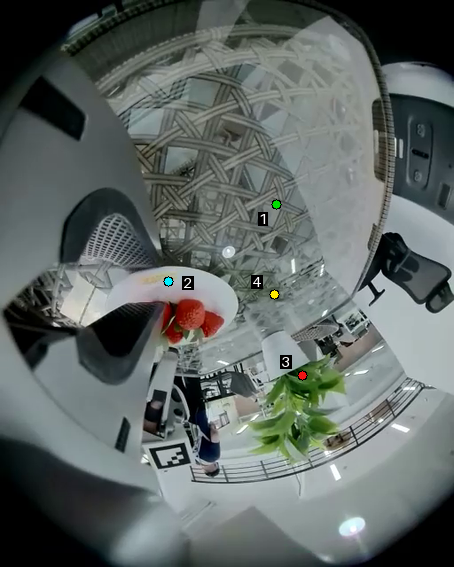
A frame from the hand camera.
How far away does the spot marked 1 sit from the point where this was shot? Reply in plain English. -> In this image, the depth of the spot marked 1 is roughly 114 mm.
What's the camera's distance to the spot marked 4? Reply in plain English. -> In this image, the depth of the spot marked 4 is roughly 212 mm.
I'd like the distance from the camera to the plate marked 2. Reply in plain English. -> The distance between the lens and the plate marked 2 is 101 mm.
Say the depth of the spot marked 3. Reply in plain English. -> In camera coordinates, the spot marked 3 has a depth of 220 mm.
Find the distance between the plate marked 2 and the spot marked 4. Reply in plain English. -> The plate marked 2 and the spot marked 4 sit about 168 mm from each other.
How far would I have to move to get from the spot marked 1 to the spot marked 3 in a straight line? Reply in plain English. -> distance from the spot marked 1 to the spot marked 3 is roughly 301 mm
